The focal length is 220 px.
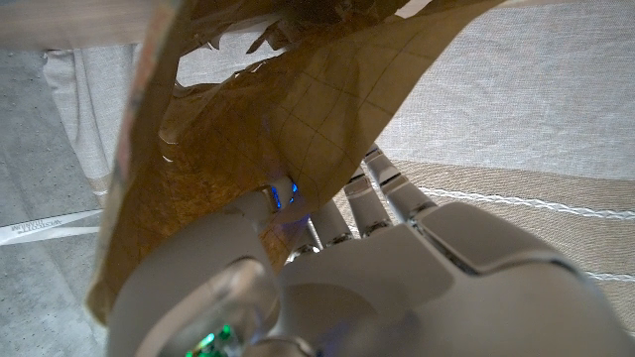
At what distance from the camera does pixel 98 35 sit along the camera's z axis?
0.448 metres

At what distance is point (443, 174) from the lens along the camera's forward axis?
1.389 ft

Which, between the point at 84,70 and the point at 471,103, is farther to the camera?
the point at 84,70

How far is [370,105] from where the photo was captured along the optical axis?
0.112 meters

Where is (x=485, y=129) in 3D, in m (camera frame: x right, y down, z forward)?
(0.298, -0.087, 0.381)

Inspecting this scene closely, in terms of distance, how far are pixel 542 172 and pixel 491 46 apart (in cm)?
21.2

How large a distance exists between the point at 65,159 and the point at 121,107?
29.3cm

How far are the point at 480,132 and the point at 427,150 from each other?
8.6cm

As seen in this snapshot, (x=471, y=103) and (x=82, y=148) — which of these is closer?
(x=471, y=103)

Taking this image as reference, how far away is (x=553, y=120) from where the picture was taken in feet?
1.145

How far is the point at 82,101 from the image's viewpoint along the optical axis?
64.6 cm

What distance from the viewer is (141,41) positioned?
51.7 centimetres

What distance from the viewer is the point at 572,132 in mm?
344

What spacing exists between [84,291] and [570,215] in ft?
4.471

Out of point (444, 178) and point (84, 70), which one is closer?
point (444, 178)

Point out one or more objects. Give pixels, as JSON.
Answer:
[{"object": "paper", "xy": [297, 109]}]

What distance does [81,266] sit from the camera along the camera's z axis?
0.782 metres

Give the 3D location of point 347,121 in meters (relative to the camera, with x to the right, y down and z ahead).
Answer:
(0.019, -0.031, 0.118)
